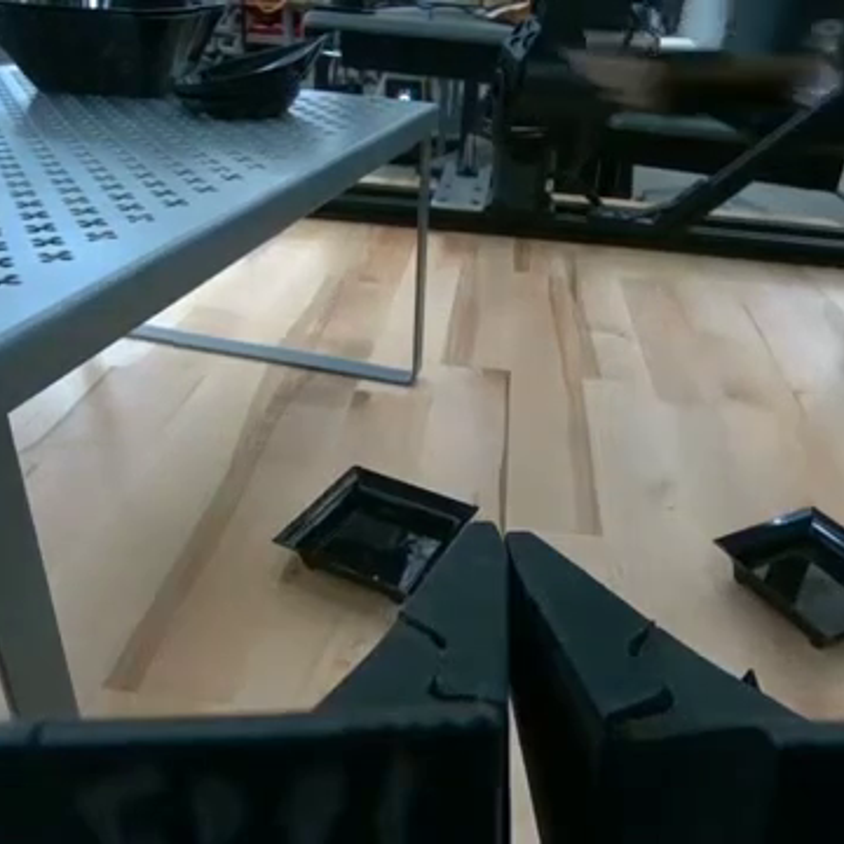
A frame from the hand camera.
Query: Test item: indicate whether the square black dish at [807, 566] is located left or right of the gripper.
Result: Right, judging by the image.
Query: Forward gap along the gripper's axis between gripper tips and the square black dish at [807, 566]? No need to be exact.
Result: Close to 19 cm.
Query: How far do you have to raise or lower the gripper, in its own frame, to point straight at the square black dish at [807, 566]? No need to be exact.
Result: Move the gripper 11 cm down.
